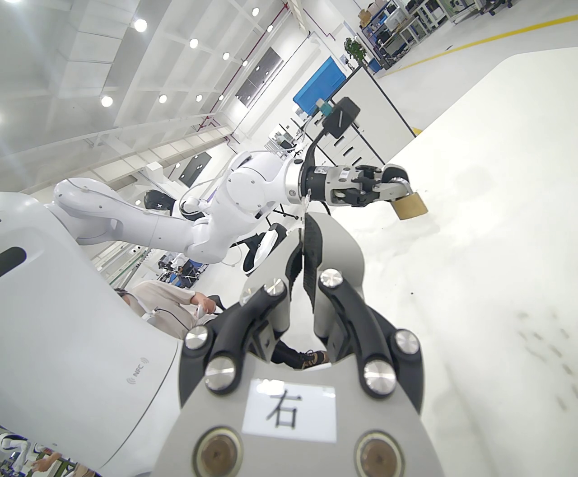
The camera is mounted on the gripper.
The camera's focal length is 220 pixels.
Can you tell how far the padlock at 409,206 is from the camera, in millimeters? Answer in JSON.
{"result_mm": 320}
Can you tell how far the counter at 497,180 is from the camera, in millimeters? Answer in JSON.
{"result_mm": 272}
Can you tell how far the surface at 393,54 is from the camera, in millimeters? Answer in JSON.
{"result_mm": 4861}
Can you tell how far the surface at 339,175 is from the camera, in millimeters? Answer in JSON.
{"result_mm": 323}
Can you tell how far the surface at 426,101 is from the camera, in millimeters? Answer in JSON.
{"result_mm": 2489}
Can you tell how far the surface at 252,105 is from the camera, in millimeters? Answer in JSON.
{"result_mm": 5527}
